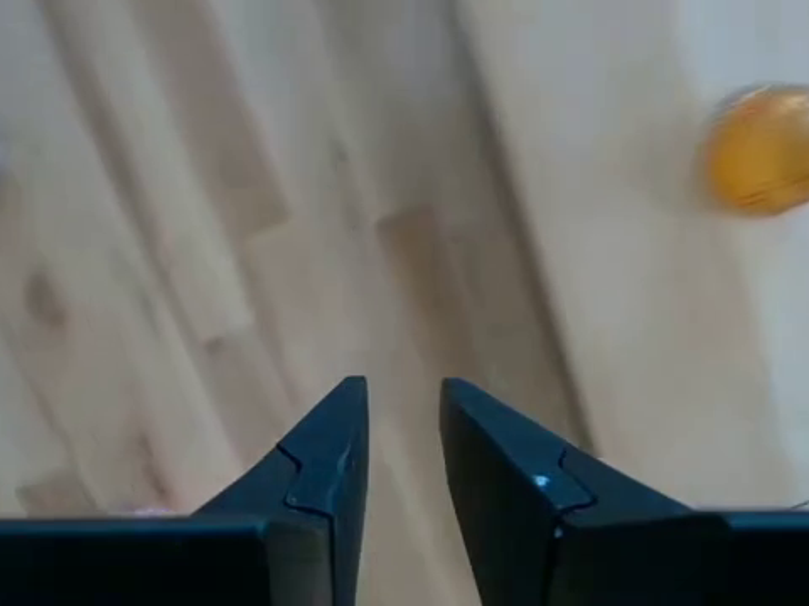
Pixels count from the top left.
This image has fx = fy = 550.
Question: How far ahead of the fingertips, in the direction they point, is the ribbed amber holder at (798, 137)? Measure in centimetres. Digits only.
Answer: 17.4

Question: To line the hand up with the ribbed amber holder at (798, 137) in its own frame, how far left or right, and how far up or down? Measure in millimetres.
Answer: 197 to the right, then 40 up

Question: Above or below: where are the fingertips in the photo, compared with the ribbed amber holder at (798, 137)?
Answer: below

